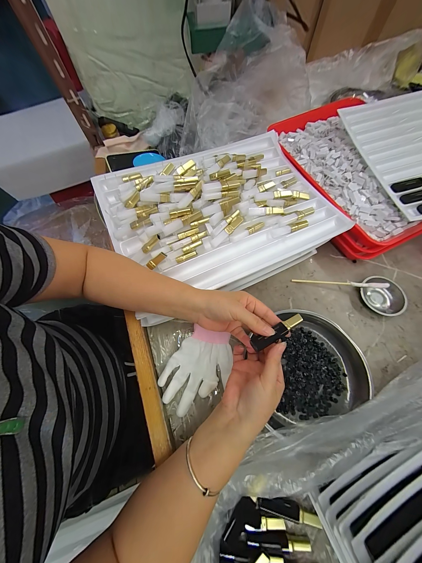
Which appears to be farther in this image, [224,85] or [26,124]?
[26,124]

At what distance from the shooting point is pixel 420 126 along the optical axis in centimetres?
43.4

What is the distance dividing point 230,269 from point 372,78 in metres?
0.784

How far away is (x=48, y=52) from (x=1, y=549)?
2.460 feet

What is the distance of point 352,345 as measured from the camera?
321 millimetres

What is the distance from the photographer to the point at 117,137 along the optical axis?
0.542 meters

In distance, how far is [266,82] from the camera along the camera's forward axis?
471 mm

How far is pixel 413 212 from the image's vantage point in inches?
14.57

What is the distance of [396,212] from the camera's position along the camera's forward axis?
38.5 centimetres

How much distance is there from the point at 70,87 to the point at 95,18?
5.65 inches

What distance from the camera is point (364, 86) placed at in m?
0.594

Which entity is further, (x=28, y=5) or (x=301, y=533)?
(x=28, y=5)

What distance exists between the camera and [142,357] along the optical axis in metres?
0.337

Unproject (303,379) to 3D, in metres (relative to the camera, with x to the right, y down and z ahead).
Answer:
(0.160, 0.170, 0.331)

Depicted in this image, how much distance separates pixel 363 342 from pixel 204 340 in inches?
11.77

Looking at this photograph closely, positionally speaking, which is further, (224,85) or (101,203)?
(224,85)

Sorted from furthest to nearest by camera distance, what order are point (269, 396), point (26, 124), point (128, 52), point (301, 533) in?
1. point (26, 124)
2. point (128, 52)
3. point (301, 533)
4. point (269, 396)

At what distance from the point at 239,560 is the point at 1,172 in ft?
3.642

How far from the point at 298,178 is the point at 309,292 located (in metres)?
0.252

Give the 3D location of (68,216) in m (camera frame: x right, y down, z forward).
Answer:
(-0.581, -0.263, 0.780)

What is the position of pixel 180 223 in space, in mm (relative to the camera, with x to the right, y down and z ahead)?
(-53, -101, 335)

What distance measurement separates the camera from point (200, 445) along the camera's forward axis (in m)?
0.237

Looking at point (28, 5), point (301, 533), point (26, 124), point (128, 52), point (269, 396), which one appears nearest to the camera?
point (269, 396)
